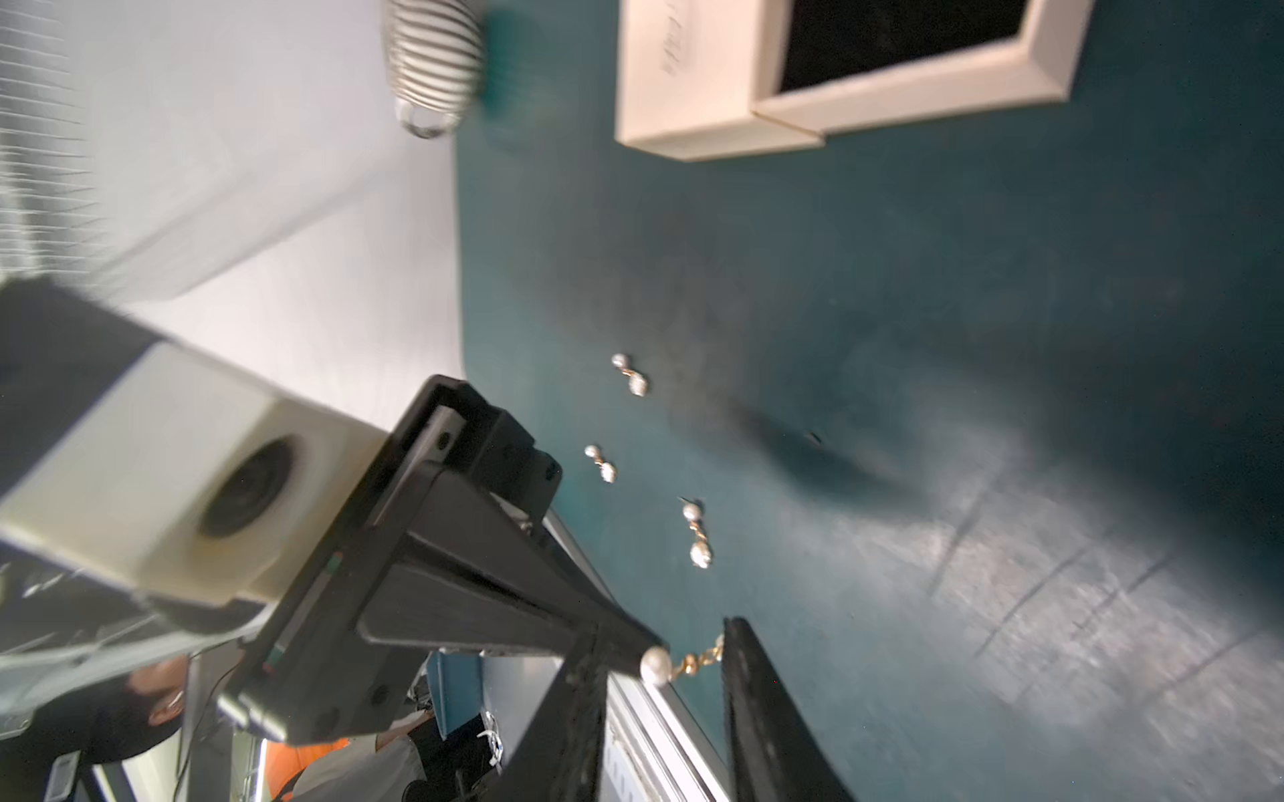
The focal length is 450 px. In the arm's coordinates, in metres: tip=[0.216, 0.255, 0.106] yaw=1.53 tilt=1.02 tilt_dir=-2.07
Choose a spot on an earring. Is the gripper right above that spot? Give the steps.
Earring: at (622, 357)
Going straight down, the gripper lands at: (896, 545)
Gap right in the picture ≈ -0.166 m
Gap up in the picture ≈ 0.057 m
Picture right, in the arm's axes = (cos(yaw), sin(yaw)) = (cos(1.53), sin(1.53)) = (0.041, 0.999)
Picture up, in the arm's axes = (-sin(yaw), cos(yaw)) = (-0.999, 0.041)
Move = gap right × picture right + gap up × picture up = -0.166 × (0.041, 0.999) + 0.057 × (-0.999, 0.041) = (-0.064, -0.163) m
New position = tip + move = (0.216, 0.255) + (-0.064, -0.163) = (0.152, 0.092) m
Distance to move = √((-0.064)² + (-0.163)²) = 0.175 m
Lined up (within 0.02 m)? 0.175 ≥ 0.02, so no
